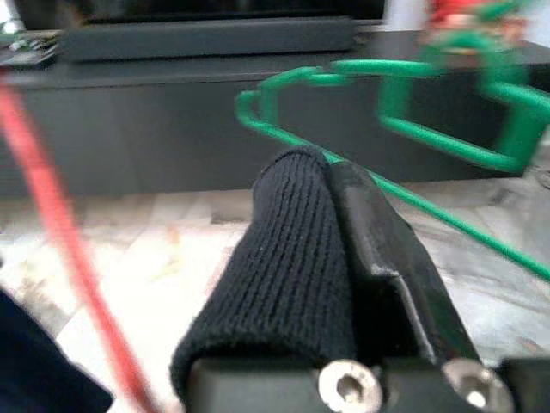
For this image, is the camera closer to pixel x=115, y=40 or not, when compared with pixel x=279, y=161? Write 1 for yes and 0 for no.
0
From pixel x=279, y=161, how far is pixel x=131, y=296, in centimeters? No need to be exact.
It comes to 107 centimeters.
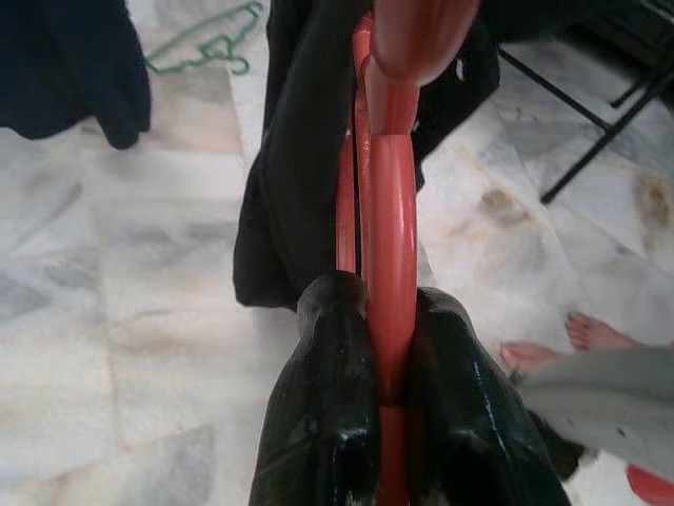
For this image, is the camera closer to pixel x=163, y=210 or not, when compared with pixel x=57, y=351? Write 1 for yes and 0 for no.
0
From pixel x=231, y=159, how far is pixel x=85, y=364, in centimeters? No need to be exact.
It comes to 46 centimeters.
